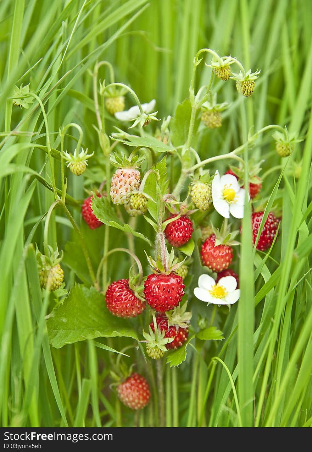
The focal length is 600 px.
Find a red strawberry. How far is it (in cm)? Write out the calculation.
Position in the image: (163, 291)
Opposite edges: (145, 297), (183, 284)
Apparent size = sqrt((183 - 145)^2 + (297 - 284)^2) = 40 px
Actual size: about 1.5 cm
Depth = focal length * actual size / apparent size = 600 * 1.5 / 40 = 22.5 cm
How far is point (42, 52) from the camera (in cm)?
24.8
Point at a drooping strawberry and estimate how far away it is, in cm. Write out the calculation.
Position in the image: (124, 178)
Opposite edges: (120, 203), (129, 158)
Apparent size = sqrt((129 - 120)^2 + (203 - 158)^2) = 46 px
Actual size: about 1.7 cm
Depth = focal length * actual size / apparent size = 600 * 1.7 / 46 = 22.2 cm
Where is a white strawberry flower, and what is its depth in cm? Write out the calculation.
Position in the image: (228, 195)
Opposite edges: (217, 170), (236, 218)
Apparent size = sqrt((236 - 217)^2 + (218 - 170)^2) = 52 px
Actual size: about 2.0 cm
Depth = focal length * actual size / apparent size = 600 * 2.0 / 52 = 23.1 cm
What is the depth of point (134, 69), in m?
0.31
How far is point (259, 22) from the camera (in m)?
0.31
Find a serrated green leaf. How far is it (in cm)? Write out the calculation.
Position in the image: (85, 319)
Opposite edges: (48, 319), (130, 324)
Apparent size = sqrt((130 - 48)^2 + (324 - 319)^2) = 82 px
Actual size: about 3.2 cm
Depth = focal length * actual size / apparent size = 600 * 3.2 / 82 = 23.4 cm
